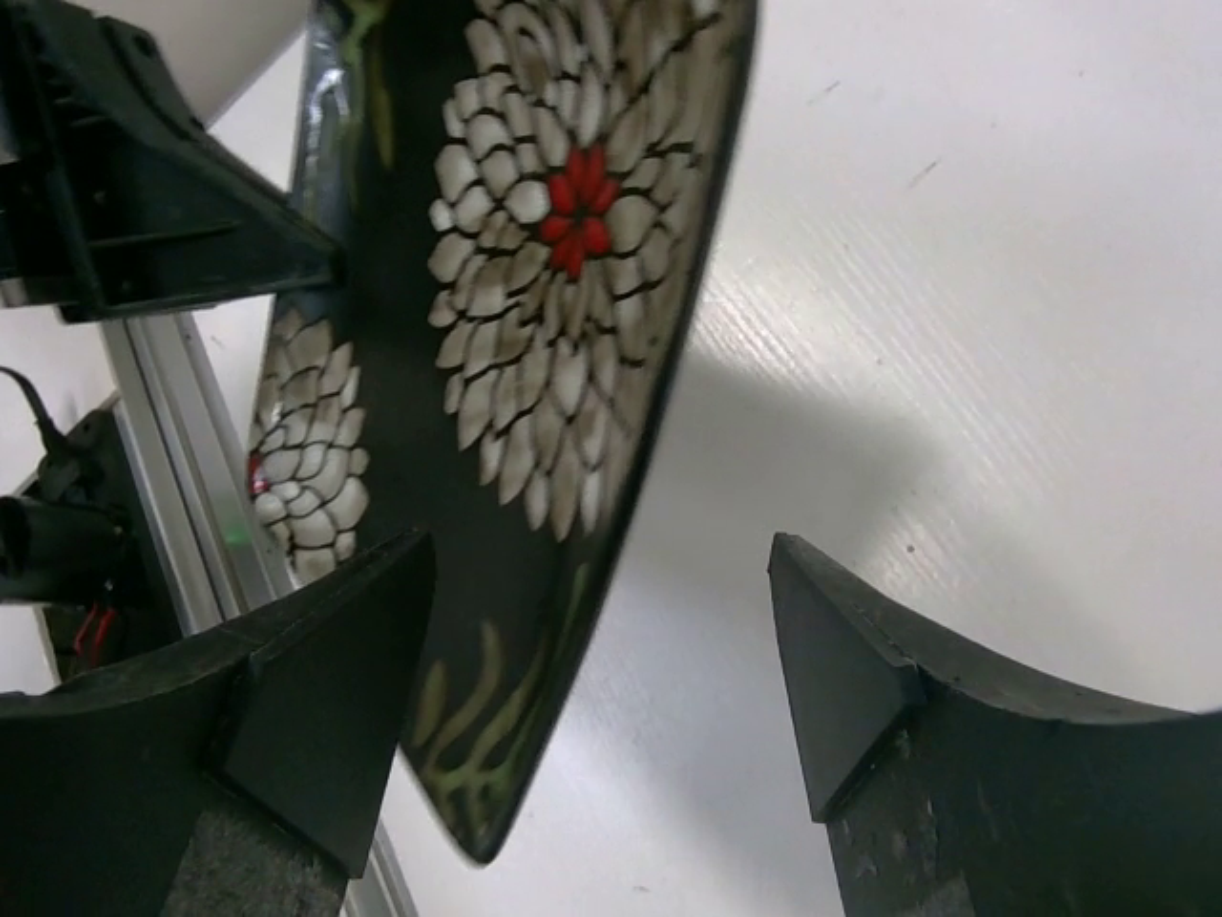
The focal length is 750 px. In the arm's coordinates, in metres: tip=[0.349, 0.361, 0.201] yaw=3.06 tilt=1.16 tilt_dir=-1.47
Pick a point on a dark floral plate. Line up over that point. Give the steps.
Dark floral plate: pixel (516, 161)
Going straight down, the gripper lands at: (598, 549)
Error right in the picture ≈ -0.019 m
Error up in the picture ≈ 0.091 m
Picture right, in the arm's axes = (cos(yaw), sin(yaw)) = (cos(3.06), sin(3.06)) = (-0.997, 0.082)
Picture up, in the arm's axes = (-sin(yaw), cos(yaw)) = (-0.082, -0.997)
Move = error right · picture right + error up · picture up = -0.019 · (-0.997, 0.082) + 0.091 · (-0.082, -0.997) = (0.011, -0.092) m
Goal = tip + move = (0.349, 0.361) + (0.011, -0.092) = (0.360, 0.269) m
Distance to move = √(0.011² + (-0.092)²) = 0.093 m
Lined up before the move (within 0.02 m)? 0.093 ≥ 0.02, so no
